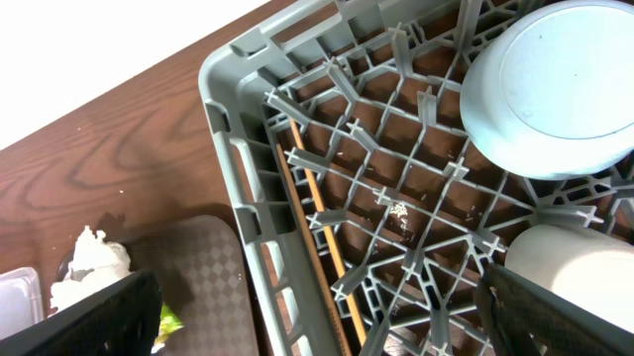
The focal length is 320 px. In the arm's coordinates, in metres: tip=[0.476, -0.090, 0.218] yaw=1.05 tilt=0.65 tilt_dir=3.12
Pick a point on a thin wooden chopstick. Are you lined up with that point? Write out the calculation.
Thin wooden chopstick: at (358, 320)
Spot straight below the gripper: (394, 243)
Gap right in the image: about -0.033 m
Gap up in the image: about -0.069 m
Image right, in the arm's axes = (cos(yaw), sin(yaw)) = (cos(1.05), sin(1.05)) = (0.498, 0.867)
Image up, in the arm's axes = (-sin(yaw), cos(yaw)) = (-0.867, 0.498)
Move = gap right * image right + gap up * image up = -0.033 * (0.498, 0.867) + (-0.069) * (-0.867, 0.498) = (0.043, -0.063) m
Target = tip + move = (0.476, -0.090) + (0.043, -0.063) = (0.519, -0.153) m
Length of the move = sqrt(0.043^2 + (-0.063)^2) = 0.076 m
Lined up (within 0.02 m)? 0.076 >= 0.02, so no
